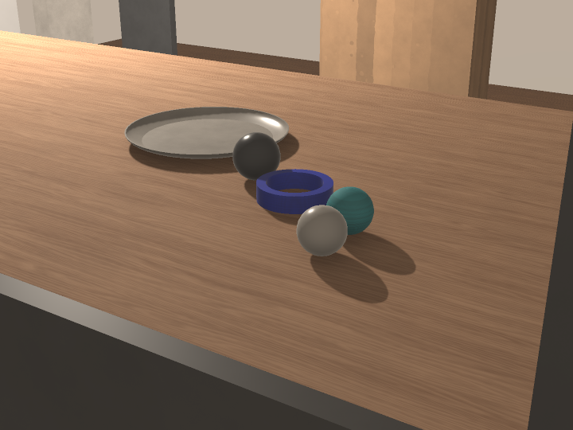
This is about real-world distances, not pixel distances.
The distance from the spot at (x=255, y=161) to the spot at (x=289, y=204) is 4.2 inches.
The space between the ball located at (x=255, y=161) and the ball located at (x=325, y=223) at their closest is 7.5 inches.
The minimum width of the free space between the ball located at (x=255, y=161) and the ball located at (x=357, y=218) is 6.1 inches.
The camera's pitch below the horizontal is 23 deg.
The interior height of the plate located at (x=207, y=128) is 0.6 inches.
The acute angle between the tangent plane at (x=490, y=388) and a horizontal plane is 0 deg.
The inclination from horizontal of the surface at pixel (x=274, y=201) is 90 deg.
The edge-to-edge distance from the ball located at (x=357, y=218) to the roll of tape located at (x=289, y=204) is 1.8 inches.
